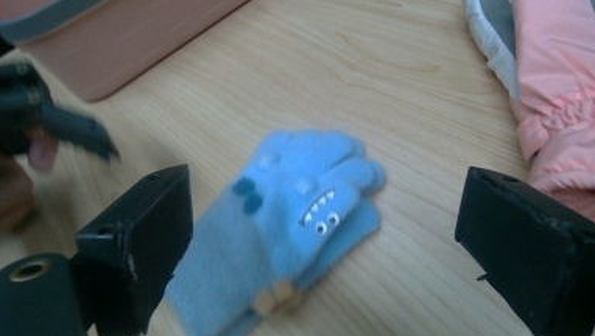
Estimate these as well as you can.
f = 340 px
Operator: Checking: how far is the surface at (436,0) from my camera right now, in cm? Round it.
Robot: Looks like 30 cm.
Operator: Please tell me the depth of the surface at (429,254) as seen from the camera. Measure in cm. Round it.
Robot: Roughly 17 cm from the viewpoint.
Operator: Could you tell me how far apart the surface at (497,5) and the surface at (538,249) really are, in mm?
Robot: Around 222 mm.
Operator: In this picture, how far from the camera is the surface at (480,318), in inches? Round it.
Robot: I'd estimate 6 in.
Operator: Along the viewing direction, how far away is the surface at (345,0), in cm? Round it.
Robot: The depth is 33 cm.
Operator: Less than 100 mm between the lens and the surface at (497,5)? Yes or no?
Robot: No.
